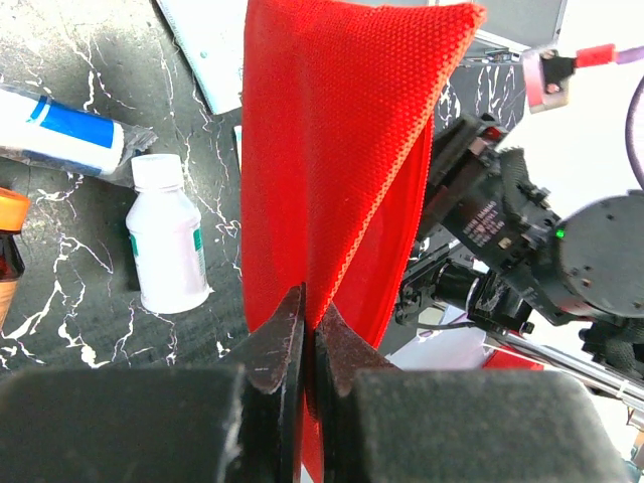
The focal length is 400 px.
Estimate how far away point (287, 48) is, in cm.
12.0
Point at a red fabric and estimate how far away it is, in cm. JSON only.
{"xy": [345, 79], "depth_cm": 9.2}
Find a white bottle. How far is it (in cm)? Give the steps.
Position in the image: (164, 220)
Endpoints: (151, 155), (181, 311)
Size in the image = √((181 − 151)² + (311 − 155)²) = 159 px
True size ≈ 10.1 cm
Depth = focal length × true size / size in the image = 400 × 10.1 / 159 = 25.4 cm
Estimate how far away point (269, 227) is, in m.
0.16
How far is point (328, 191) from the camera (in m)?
0.10
